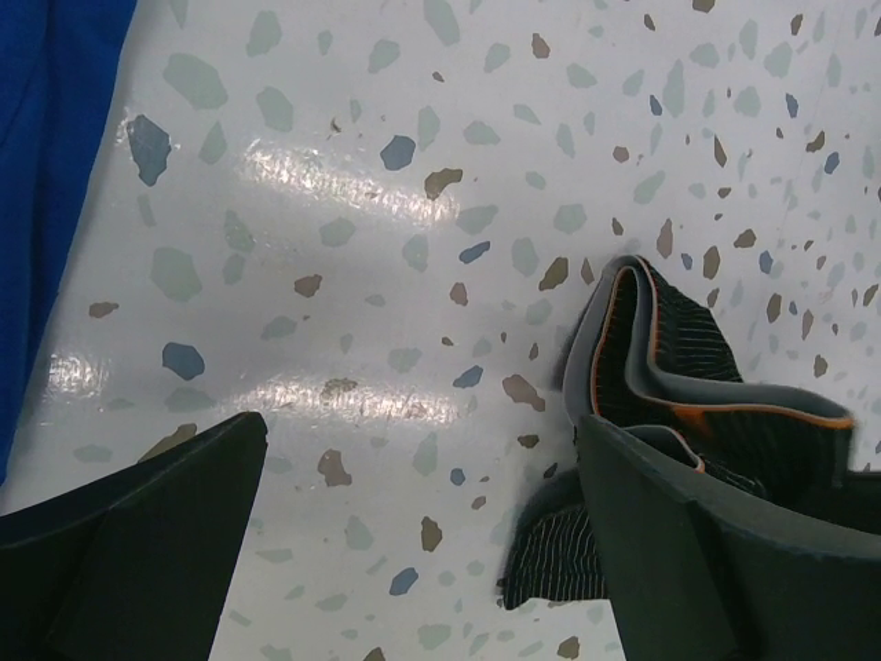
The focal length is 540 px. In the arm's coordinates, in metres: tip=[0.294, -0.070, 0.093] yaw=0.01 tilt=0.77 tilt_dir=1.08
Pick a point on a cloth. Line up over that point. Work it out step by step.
Cloth: pixel (59, 44)
Spot straight below the gripper: (342, 359)
Gap right in the image ≈ -0.083 m
Gap up in the image ≈ 0.103 m
Image right, in the arm's axes = (cos(yaw), sin(yaw)) = (cos(0.01), sin(0.01)) = (1.000, 0.010)
Image up, in the arm's axes = (-sin(yaw), cos(yaw)) = (-0.010, 1.000)
Move = gap right * image right + gap up * image up = -0.083 * (1.000, 0.010) + 0.103 * (-0.010, 1.000) = (-0.084, 0.102) m
New position = tip + move = (0.294, -0.070) + (-0.084, 0.102) = (0.210, 0.032) m
Length of the move = sqrt((-0.084)^2 + 0.102^2) = 0.132 m
Lined up to begin with (within 0.02 m)? 0.132 >= 0.02, so no
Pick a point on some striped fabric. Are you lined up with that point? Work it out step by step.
Striped fabric: pixel (766, 450)
Spot straight below the gripper: (342, 359)
Gap right in the image ≈ 0.128 m
Gap up in the image ≈ -0.023 m
Image right, in the arm's axes = (cos(yaw), sin(yaw)) = (cos(0.01), sin(0.01)) = (1.000, 0.010)
Image up, in the arm's axes = (-sin(yaw), cos(yaw)) = (-0.010, 1.000)
Move = gap right * image right + gap up * image up = 0.128 * (1.000, 0.010) + (-0.023) * (-0.010, 1.000) = (0.128, -0.022) m
New position = tip + move = (0.294, -0.070) + (0.128, -0.022) = (0.422, -0.092) m
Length of the move = sqrt(0.128^2 + (-0.022)^2) = 0.130 m
Lined up (within 0.02 m)? 0.130 >= 0.02, so no
